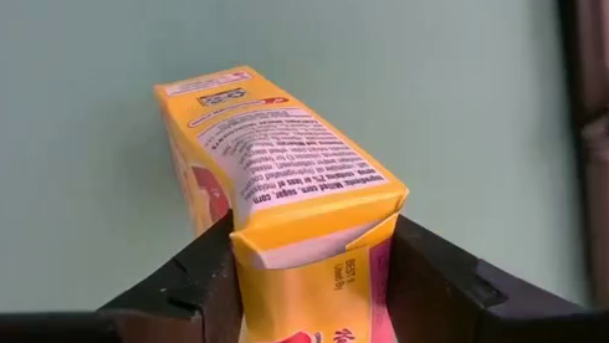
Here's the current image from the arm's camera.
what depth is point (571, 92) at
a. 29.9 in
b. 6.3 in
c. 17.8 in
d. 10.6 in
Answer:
d.
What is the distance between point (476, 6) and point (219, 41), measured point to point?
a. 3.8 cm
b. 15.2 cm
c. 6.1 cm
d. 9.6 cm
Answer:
b.
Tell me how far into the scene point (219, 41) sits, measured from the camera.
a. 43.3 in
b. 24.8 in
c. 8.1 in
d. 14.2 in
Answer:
c.
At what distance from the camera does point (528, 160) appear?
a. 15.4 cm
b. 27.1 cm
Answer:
b.
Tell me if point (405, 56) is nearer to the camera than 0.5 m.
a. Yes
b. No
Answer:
a.
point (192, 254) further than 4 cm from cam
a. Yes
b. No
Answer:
a.
